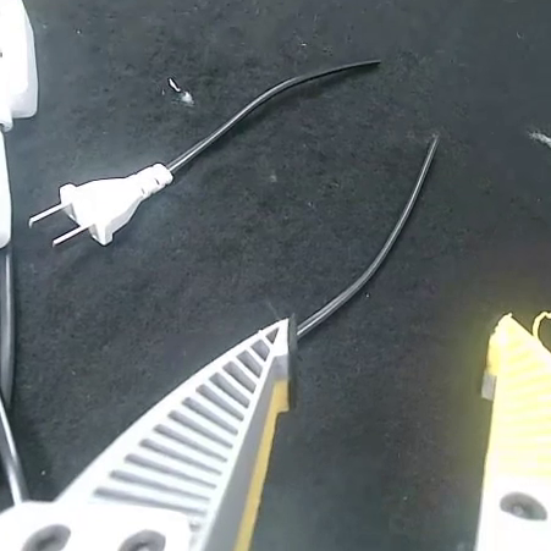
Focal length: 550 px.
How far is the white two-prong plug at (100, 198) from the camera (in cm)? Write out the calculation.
Real span ~ 2.0 cm
Opposite edges: (85, 183), (125, 224)
Span in pixels = sqrt((125 - 85)**2 + (224 - 183)**2) = 57 px
Depth = focal length * real span / span in pixels = 550 * 2.0 / 57 = 19.3 cm
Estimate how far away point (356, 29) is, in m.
0.30
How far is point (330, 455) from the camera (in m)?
0.19
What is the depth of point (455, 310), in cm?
23.1
